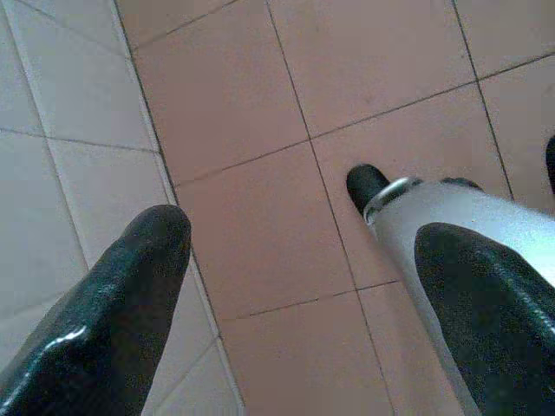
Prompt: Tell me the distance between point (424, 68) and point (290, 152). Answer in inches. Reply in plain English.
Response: In the real scene, point (424, 68) and point (290, 152) are separated by 10.6in, point to point.

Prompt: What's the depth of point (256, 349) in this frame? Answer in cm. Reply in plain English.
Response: Point (256, 349) sits 71.6cm from the camera.

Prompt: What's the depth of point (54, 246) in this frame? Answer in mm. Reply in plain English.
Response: The distance from the camera to point (54, 246) is 412mm.

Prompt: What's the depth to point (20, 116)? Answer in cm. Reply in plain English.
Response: Relative to the camera, point (20, 116) sits at a depth of 42.1cm.

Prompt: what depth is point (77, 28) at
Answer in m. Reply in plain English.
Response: The distance from the camera to point (77, 28) is 0.577m.

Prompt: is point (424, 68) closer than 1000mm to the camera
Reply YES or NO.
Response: YES

